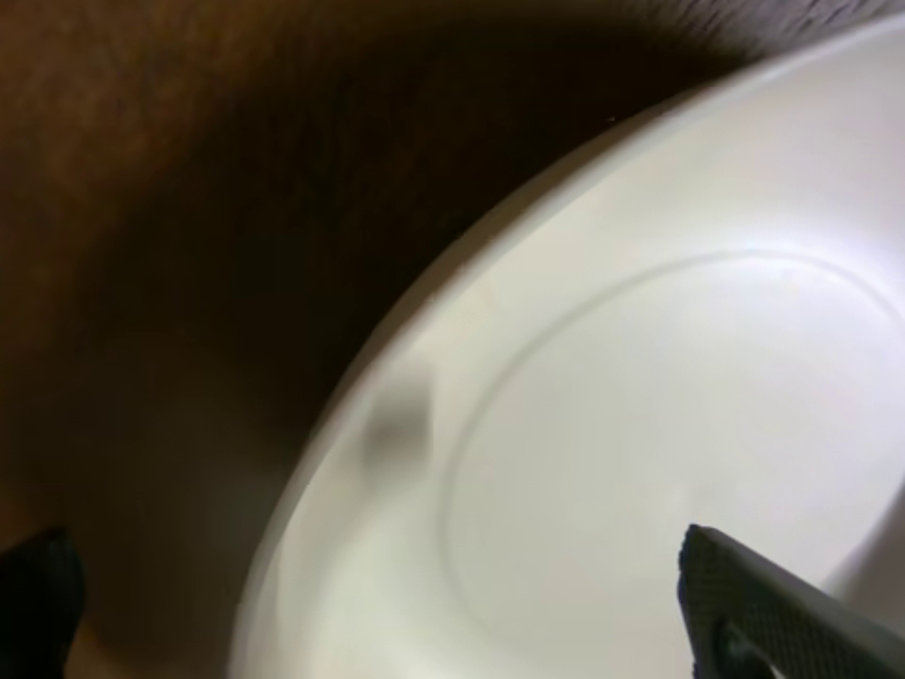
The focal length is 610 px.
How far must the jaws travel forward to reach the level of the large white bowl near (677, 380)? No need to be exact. Around 4cm
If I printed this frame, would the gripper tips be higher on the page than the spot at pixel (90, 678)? Yes
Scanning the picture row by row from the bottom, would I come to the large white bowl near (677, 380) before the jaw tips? No
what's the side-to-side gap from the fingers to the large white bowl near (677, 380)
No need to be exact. Right: 6cm
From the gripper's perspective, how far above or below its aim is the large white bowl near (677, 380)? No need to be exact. Up: 1cm
